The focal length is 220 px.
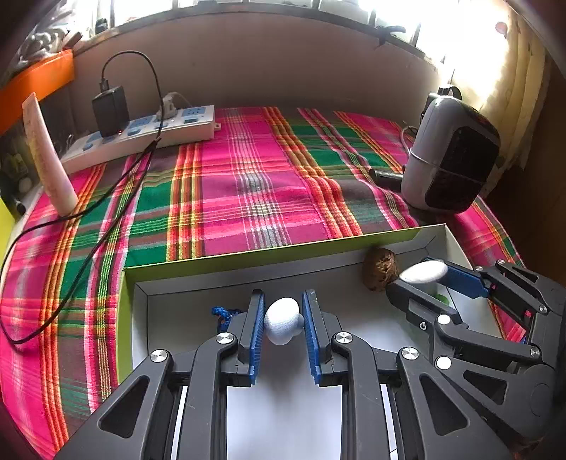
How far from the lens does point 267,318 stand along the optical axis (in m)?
0.106

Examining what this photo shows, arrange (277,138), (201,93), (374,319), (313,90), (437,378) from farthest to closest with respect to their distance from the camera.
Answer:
(313,90) > (201,93) > (277,138) > (374,319) > (437,378)

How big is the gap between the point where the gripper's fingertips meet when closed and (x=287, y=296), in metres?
0.006

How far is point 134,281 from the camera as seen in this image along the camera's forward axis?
10.5cm

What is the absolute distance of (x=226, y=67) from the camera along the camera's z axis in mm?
309

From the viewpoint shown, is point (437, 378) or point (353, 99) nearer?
point (437, 378)

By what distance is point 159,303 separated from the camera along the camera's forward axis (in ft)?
0.393

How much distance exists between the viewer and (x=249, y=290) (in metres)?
0.135

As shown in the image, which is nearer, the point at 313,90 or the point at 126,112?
the point at 126,112

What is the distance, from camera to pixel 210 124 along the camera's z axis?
0.760 feet

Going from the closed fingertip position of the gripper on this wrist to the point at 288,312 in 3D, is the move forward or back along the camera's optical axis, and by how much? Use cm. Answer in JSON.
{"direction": "back", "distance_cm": 2.5}

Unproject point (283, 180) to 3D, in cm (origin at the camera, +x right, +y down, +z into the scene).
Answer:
(0.1, -5.8, 20.6)

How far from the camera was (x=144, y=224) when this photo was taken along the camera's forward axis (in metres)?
0.157

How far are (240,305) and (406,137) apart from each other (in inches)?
17.28

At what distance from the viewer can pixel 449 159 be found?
14.8cm

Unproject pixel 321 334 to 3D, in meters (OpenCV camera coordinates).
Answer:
(0.015, 0.037, 0.080)

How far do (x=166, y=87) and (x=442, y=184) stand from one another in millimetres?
476

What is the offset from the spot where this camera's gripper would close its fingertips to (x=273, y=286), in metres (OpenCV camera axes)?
(-0.006, -0.005, 0.008)

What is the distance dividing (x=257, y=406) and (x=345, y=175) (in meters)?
0.228

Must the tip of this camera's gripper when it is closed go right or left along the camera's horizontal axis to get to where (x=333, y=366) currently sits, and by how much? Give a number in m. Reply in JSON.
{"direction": "right", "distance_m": 0.018}

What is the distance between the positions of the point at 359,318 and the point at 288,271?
0.057 metres

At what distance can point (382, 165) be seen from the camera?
260 mm

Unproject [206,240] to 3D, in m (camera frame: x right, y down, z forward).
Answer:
(-0.057, 0.000, 0.154)

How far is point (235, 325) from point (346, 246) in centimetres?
8.1

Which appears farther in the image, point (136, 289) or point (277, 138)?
point (277, 138)

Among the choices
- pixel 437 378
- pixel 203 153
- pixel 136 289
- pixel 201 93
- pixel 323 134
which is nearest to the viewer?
pixel 437 378

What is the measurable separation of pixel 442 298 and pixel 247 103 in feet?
1.493
